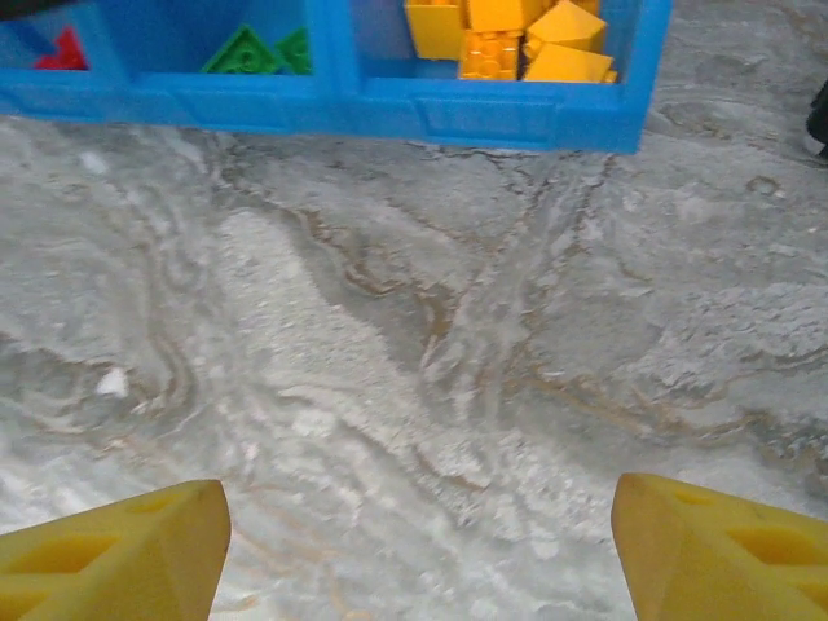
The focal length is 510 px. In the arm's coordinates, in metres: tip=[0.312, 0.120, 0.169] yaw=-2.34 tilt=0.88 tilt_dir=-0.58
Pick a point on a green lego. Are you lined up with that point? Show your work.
Green lego: pixel (246, 54)
Going straight down, the gripper lands at: (497, 518)
Error right in the image ≈ -0.135 m
Error up in the image ≈ 0.284 m
Image right, in the arm's axes = (cos(yaw), sin(yaw)) = (cos(-2.34), sin(-2.34)) = (-0.696, -0.718)
Image up, in the arm's axes = (-sin(yaw), cos(yaw)) = (0.718, -0.696)
Move = error right * image right + error up * image up = -0.135 * (-0.696, -0.718) + 0.284 * (0.718, -0.696) = (0.298, -0.101) m
Target = tip + move = (0.312, 0.120) + (0.298, -0.101) = (0.610, 0.019) m
Length of the move = sqrt(0.298^2 + (-0.101)^2) = 0.315 m
Lined up (within 0.02 m)? 0.315 >= 0.02, so no
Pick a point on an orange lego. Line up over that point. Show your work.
Orange lego: pixel (437, 22)
Going straight down, the gripper lands at: (497, 518)
Error right in the image ≈ -0.007 m
Error up in the image ≈ 0.267 m
Image right, in the arm's axes = (cos(yaw), sin(yaw)) = (cos(-2.34), sin(-2.34)) = (-0.696, -0.718)
Image up, in the arm's axes = (-sin(yaw), cos(yaw)) = (0.718, -0.696)
Move = error right * image right + error up * image up = -0.007 * (-0.696, -0.718) + 0.267 * (0.718, -0.696) = (0.197, -0.181) m
Target = tip + move = (0.312, 0.120) + (0.197, -0.181) = (0.509, -0.061) m
Length of the move = sqrt(0.197^2 + (-0.181)^2) = 0.268 m
Lined up to begin with (within 0.02 m)? 0.268 >= 0.02, so no
